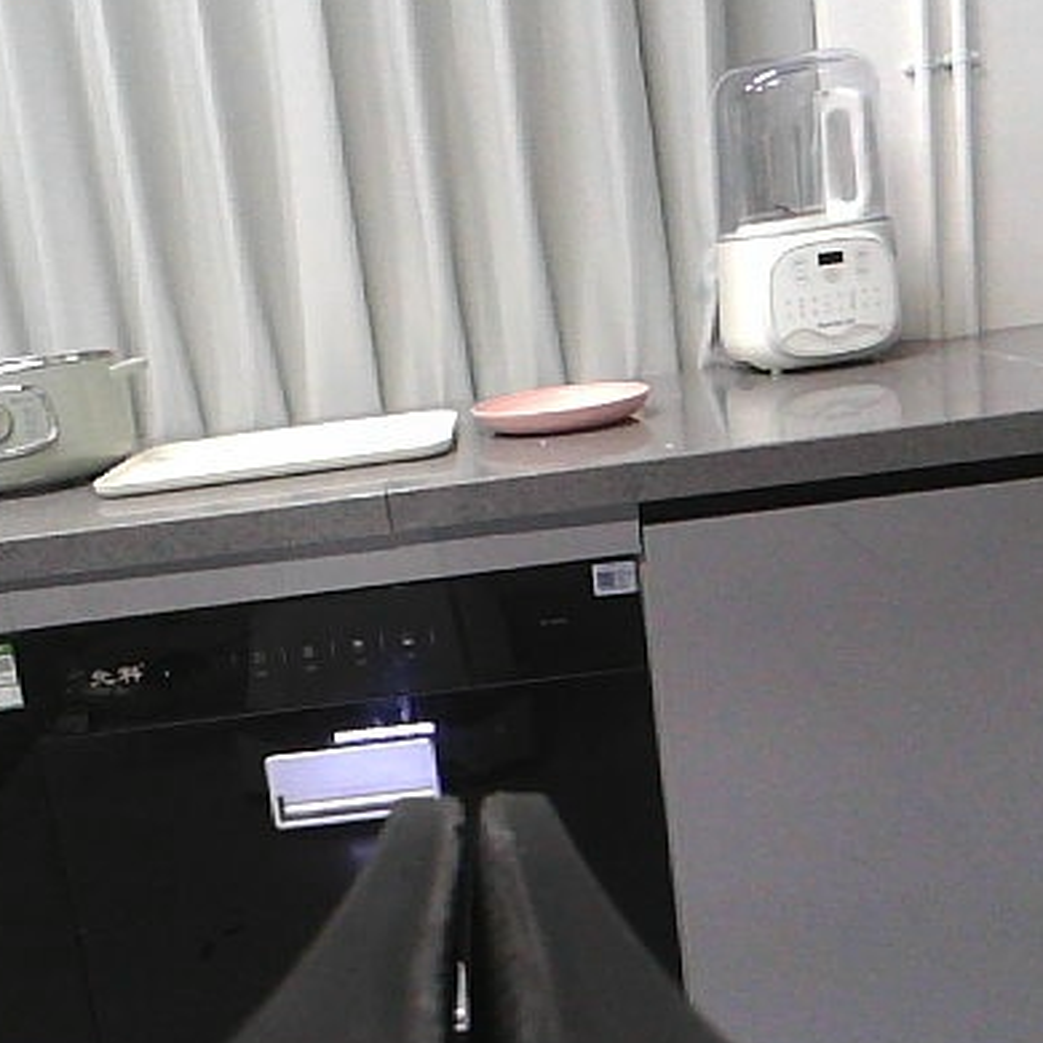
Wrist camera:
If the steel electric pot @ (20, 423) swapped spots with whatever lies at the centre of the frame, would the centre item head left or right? left
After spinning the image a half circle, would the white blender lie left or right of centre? left
